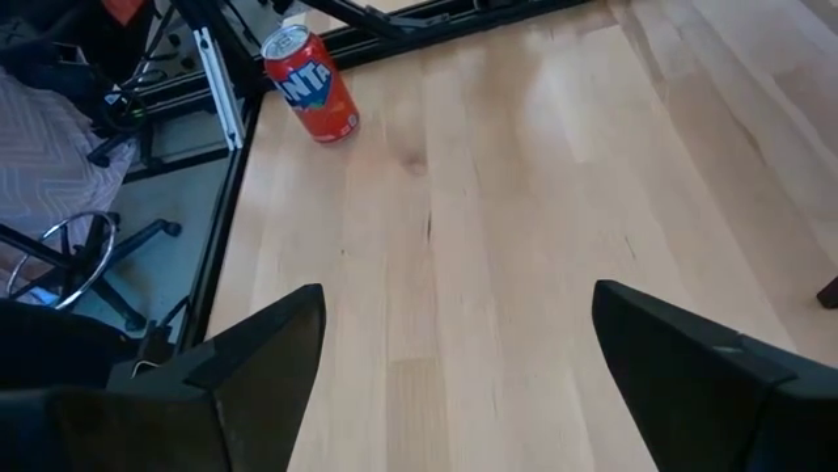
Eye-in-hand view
Q1. Which horizontal and vertical shift centers the end effector on the red can located at (301,67)? A rough figure will do.
A1. left by 13 centimeters / up by 6 centimeters

Q2. Looking at this photo, what's the depth of the red can located at (301,67)? A rough figure will do.
A2. 42 centimeters

